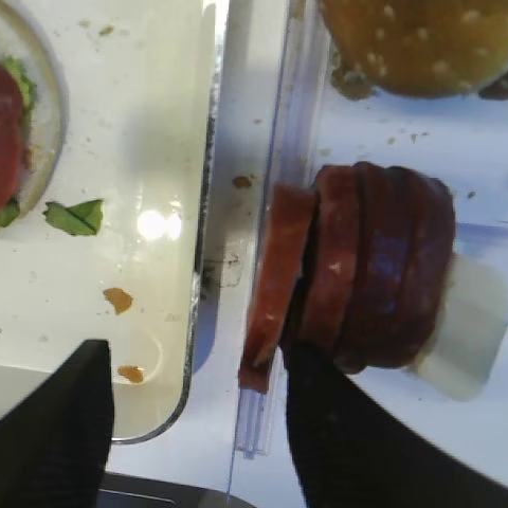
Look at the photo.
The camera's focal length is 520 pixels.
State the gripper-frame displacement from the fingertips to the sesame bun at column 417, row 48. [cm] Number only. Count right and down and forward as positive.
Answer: +4.5, -7.1, +1.7
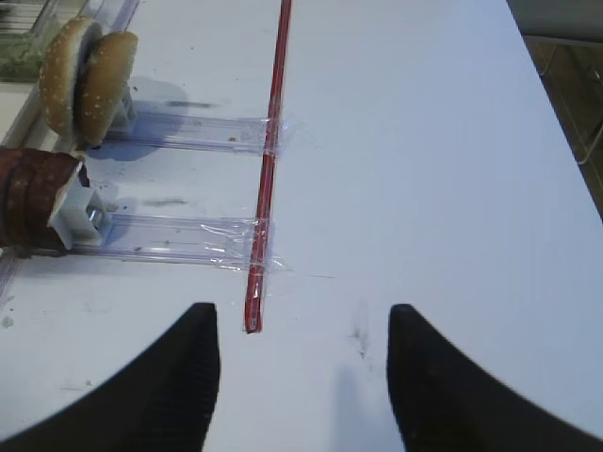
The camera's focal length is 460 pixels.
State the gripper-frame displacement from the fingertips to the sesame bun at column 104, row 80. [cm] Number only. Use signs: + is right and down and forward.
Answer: -13.4, -4.1, +22.7
